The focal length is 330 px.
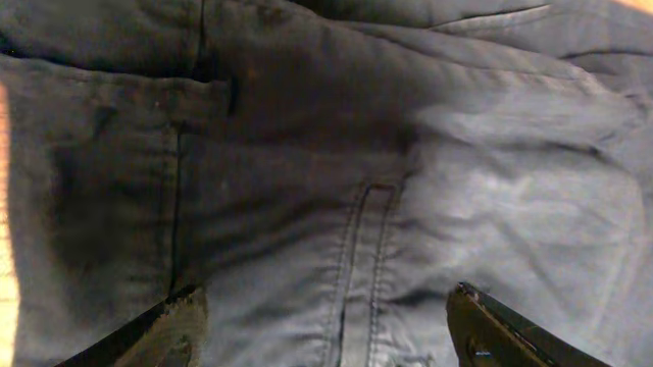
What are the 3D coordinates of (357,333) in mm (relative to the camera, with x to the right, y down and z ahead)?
(13, 69, 152)

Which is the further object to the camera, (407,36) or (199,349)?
(407,36)

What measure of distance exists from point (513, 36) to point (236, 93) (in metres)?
0.15

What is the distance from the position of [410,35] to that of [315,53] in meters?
0.05

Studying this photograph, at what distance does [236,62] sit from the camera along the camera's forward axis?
5.05 inches

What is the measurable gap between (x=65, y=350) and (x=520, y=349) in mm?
137

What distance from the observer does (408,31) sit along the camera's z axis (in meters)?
0.15

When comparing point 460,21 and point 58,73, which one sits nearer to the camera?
point 58,73

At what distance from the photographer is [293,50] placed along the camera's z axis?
0.13 meters

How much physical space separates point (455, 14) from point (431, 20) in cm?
1.6

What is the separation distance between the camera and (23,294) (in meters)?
0.10

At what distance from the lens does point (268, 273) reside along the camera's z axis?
0.14m

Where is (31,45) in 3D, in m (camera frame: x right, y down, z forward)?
(-0.096, -0.045, 0.105)

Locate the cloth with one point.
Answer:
(337, 174)

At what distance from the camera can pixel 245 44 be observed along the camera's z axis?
12.8cm

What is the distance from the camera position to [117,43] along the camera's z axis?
0.376 ft

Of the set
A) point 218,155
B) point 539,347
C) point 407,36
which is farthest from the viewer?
point 407,36

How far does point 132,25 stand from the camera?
0.378ft
